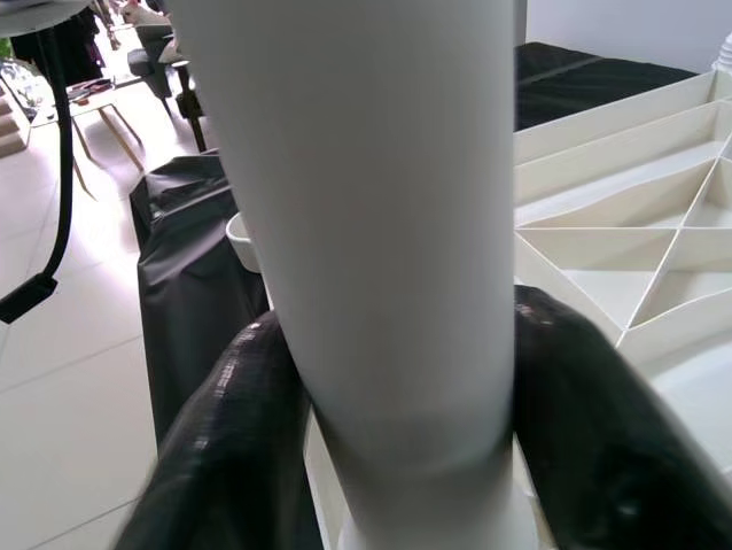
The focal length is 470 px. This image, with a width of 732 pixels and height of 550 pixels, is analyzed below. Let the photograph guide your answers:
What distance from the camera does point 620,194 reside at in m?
0.313

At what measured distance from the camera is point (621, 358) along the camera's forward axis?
2.47 inches

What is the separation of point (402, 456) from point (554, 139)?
1.318 feet

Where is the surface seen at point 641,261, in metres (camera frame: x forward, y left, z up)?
(0.286, -0.172, 0.009)

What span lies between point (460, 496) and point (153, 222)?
0.454 metres

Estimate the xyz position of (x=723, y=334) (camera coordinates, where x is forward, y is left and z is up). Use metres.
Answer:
(0.236, -0.183, -0.030)

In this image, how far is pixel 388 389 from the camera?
61 mm

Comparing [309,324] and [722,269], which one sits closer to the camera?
[309,324]

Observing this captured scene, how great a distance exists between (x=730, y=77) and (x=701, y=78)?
0.025m

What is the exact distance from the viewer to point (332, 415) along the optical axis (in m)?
0.069

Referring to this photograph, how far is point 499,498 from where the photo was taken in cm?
8.1

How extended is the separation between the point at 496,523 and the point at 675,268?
10.22 inches

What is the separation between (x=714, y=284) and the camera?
0.264 m

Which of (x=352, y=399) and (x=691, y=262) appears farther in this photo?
(x=691, y=262)

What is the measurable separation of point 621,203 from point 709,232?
0.055m

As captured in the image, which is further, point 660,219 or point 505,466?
point 660,219

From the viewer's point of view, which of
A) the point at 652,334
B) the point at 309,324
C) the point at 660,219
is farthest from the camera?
the point at 660,219

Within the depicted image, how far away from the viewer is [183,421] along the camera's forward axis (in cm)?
6.1

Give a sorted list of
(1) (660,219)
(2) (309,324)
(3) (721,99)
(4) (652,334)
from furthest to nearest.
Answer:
(3) (721,99), (1) (660,219), (4) (652,334), (2) (309,324)

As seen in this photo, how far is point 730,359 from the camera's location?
0.228 m

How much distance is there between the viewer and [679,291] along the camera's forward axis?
26.3 cm

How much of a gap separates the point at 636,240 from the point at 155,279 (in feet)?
1.171

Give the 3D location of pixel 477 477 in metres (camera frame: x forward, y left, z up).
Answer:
(0.073, -0.018, -0.032)
